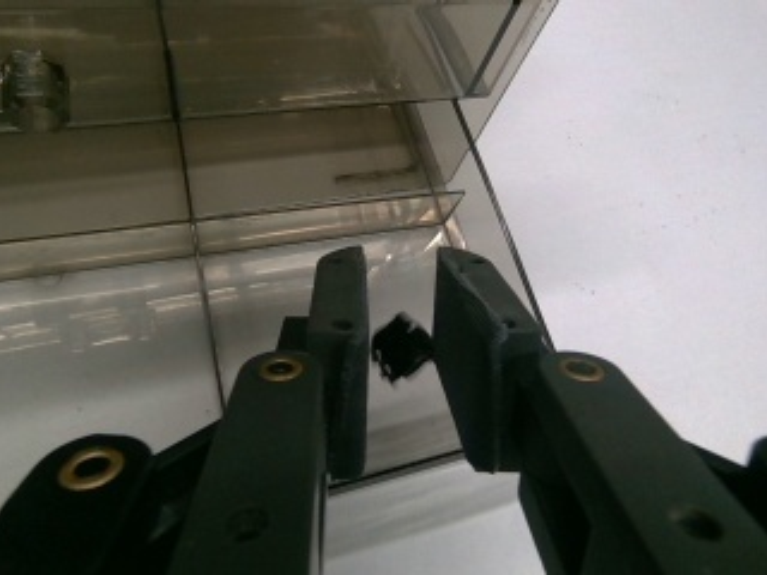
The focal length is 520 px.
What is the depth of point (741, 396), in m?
0.16
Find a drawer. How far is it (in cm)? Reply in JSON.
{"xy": [46, 360], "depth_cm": 12.1}
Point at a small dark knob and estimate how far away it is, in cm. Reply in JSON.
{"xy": [401, 348], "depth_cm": 11.8}
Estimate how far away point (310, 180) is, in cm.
15.7
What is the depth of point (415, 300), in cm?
14.7
